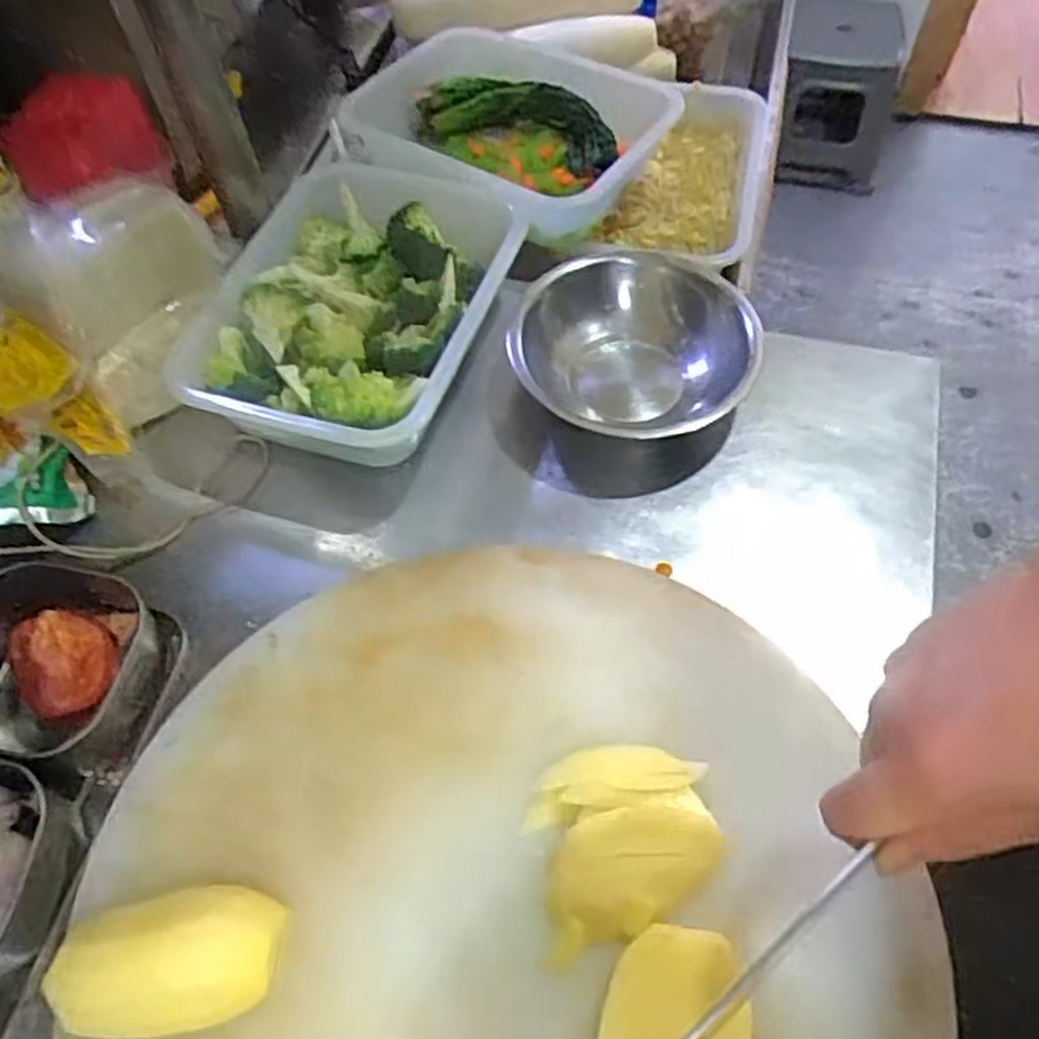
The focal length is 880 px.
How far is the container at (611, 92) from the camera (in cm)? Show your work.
Endpoints: (364, 83), (621, 194)
Actual size ≈ 23.5 cm
Size in the image = √((621 − 364)² + (194 − 83)²) = 280 px
Distance = focal length × actual size / size in the image = 880 × 23.5 / 280 = 73.9 cm
